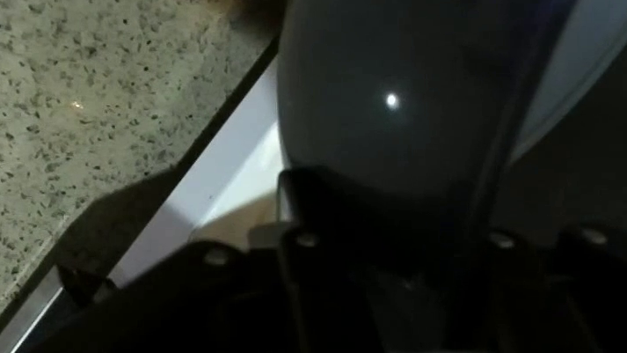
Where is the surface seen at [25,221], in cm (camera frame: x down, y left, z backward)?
(2.1, 13.4, -28.6)

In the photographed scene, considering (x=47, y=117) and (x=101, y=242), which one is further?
(x=101, y=242)

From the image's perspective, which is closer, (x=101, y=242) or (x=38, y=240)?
(x=38, y=240)

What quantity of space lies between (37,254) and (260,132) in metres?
0.123

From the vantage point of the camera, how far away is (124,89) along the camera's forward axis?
0.294 meters

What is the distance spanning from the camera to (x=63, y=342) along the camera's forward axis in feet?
0.305

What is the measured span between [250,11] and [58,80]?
0.106m

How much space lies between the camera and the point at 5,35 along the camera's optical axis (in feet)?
0.811

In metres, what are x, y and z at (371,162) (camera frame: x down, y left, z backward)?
(-0.003, -0.012, -0.147)

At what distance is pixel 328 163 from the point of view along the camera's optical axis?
156mm

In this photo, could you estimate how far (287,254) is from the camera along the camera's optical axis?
0.397ft

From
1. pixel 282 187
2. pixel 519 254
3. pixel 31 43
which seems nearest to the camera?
pixel 519 254

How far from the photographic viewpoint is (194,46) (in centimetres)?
31.2

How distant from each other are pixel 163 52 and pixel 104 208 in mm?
83

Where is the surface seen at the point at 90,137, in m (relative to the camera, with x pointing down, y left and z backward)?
(-0.018, 0.105, -0.291)

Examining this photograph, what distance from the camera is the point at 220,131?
30.9 centimetres

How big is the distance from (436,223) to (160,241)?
0.185 meters

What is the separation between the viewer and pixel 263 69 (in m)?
0.345

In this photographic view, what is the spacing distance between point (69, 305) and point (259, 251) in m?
0.148

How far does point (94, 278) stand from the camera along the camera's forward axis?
28.4 cm

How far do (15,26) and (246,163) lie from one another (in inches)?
4.54

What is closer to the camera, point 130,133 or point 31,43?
point 31,43

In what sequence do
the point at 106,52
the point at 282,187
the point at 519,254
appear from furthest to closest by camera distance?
the point at 106,52 → the point at 282,187 → the point at 519,254
